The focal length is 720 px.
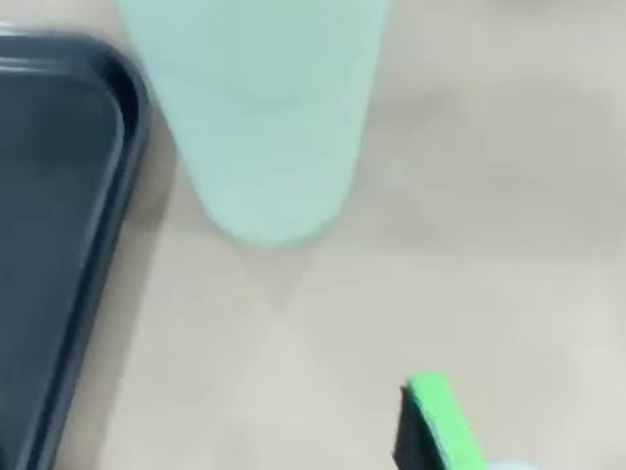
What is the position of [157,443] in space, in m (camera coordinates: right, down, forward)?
(-0.057, 0.079, 0.259)

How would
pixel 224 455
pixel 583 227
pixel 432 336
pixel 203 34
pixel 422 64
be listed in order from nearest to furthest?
pixel 203 34 → pixel 224 455 → pixel 432 336 → pixel 583 227 → pixel 422 64

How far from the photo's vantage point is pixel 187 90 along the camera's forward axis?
0.199 m

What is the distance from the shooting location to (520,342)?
27.7cm

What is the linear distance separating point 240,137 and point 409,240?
0.345 ft

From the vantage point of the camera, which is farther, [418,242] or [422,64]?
[422,64]

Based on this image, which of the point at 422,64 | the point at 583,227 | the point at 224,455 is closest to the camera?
the point at 224,455

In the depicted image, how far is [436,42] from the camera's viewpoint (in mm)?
341

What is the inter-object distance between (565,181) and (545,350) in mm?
78

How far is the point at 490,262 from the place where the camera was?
11.49 inches

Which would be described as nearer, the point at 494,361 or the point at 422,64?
the point at 494,361

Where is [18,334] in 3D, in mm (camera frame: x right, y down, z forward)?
(-119, 42, 274)

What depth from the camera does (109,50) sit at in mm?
325

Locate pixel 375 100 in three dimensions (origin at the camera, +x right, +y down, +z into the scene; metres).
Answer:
(0.029, -0.061, 0.326)

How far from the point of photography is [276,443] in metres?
0.260

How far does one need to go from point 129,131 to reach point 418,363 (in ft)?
0.529

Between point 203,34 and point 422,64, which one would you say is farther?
point 422,64

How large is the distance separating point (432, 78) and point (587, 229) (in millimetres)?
100

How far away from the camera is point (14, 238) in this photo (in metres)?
0.293

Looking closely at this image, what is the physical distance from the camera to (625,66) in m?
0.336

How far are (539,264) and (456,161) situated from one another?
0.191ft

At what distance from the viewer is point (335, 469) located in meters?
0.256

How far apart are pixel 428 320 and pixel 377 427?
0.047 meters
